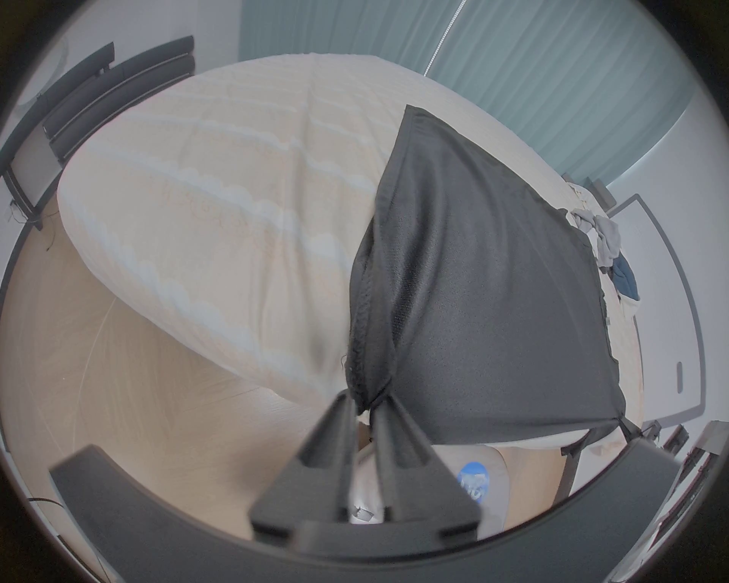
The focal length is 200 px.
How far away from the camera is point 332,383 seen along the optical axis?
107mm

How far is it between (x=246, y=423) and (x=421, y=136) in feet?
2.235

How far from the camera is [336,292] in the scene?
0.115m

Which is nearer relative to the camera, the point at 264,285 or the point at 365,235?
the point at 264,285

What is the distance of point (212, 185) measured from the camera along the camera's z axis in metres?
0.113

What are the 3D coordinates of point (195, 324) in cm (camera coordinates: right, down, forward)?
(-10.2, 2.0, 9.7)

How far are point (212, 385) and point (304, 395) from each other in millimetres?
480

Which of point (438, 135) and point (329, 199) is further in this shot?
point (438, 135)

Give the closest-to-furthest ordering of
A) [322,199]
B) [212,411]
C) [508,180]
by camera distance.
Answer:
[322,199] → [508,180] → [212,411]

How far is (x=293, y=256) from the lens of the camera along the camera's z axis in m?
0.114

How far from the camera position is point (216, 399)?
386 mm

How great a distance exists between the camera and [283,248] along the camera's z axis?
0.371 ft

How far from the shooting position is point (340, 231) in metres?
0.130

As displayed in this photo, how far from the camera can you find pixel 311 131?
0.166 meters

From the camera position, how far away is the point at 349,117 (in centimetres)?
19.9

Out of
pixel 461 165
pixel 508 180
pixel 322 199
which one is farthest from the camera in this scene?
pixel 508 180

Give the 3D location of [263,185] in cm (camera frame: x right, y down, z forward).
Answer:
(-7.3, -7.8, 12.5)

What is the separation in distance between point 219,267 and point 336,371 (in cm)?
9.2

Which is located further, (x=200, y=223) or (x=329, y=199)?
(x=329, y=199)

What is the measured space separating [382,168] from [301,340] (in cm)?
16.9

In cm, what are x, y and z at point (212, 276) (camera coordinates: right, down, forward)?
(-8.8, -0.9, 9.8)

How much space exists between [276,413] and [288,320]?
0.468 m

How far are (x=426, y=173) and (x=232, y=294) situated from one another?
0.208 metres
